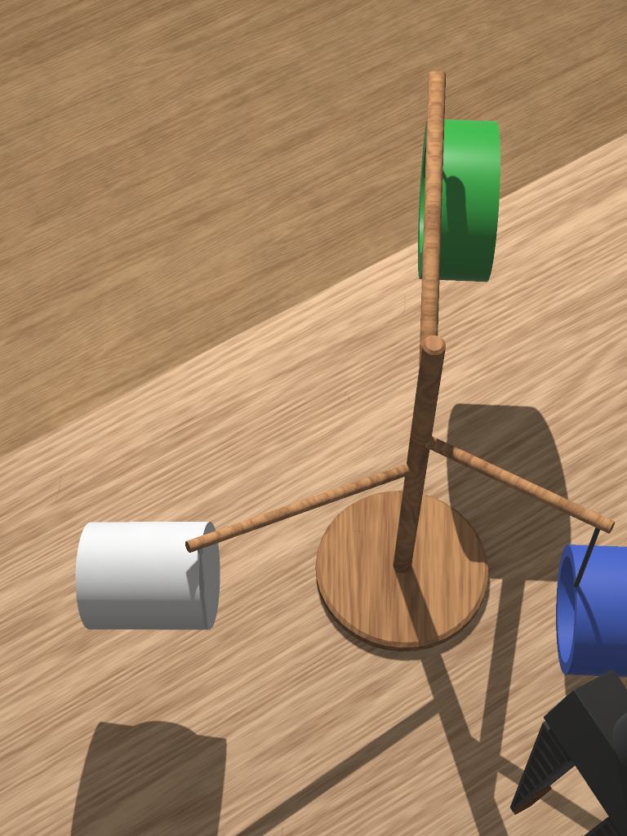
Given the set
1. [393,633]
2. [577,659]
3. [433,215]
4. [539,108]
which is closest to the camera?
[433,215]

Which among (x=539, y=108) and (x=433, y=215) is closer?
(x=433, y=215)

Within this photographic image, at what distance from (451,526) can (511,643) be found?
0.103 metres

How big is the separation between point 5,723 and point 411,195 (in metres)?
1.374

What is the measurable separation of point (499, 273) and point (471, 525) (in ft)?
0.843

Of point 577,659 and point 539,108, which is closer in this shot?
point 577,659

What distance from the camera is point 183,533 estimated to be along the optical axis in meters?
1.005

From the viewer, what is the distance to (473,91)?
244.0 centimetres

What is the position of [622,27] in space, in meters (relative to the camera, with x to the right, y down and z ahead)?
(0.507, -0.642, 2.515)

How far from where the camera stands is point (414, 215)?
2309mm

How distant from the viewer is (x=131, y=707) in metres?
1.142

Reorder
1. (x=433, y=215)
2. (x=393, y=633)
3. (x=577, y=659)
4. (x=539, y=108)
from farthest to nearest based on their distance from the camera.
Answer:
(x=539, y=108) > (x=393, y=633) > (x=577, y=659) > (x=433, y=215)

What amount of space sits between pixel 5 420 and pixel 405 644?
109.3cm

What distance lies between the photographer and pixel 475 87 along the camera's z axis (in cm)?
244.3

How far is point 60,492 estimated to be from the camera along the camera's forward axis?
1234mm

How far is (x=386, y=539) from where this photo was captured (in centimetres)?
120.1

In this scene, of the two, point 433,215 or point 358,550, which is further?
point 358,550

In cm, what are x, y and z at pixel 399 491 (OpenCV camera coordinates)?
(6.9, 5.9, 122.3)

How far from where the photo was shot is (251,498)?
123.3 cm

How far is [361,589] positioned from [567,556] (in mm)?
168

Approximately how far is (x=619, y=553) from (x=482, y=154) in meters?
0.294

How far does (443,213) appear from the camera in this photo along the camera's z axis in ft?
3.394

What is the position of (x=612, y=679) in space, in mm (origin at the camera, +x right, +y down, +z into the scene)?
(172, 150, 881)
